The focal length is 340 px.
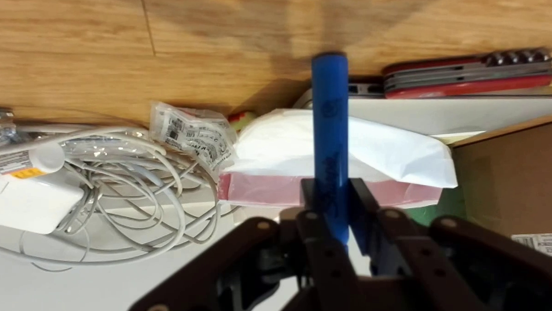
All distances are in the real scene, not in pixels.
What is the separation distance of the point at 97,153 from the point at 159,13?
0.555 feet

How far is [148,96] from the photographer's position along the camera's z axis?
0.648 feet

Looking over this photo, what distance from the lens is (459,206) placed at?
471 mm

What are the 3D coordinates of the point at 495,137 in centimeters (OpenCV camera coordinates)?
(27.9, -2.2, 43.4)

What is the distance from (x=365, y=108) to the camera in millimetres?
207

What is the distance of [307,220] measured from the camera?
12.3 cm

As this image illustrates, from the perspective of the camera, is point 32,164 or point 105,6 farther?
point 32,164

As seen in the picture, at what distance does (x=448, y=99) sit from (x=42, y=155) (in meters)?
0.26

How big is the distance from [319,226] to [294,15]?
78 mm

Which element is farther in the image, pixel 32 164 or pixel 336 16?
pixel 32 164

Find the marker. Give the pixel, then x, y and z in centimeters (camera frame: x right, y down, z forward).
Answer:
(331, 112), at (2.5, -2.0, 15.6)

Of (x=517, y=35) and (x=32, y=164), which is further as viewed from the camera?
(x=32, y=164)

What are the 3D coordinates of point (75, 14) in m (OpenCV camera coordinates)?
(-0.069, -0.048, 0.115)

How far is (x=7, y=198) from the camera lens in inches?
10.33

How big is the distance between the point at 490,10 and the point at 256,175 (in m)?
0.20

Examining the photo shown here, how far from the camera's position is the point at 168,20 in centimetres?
12.4

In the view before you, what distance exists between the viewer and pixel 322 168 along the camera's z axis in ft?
0.52

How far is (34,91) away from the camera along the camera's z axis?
178 millimetres
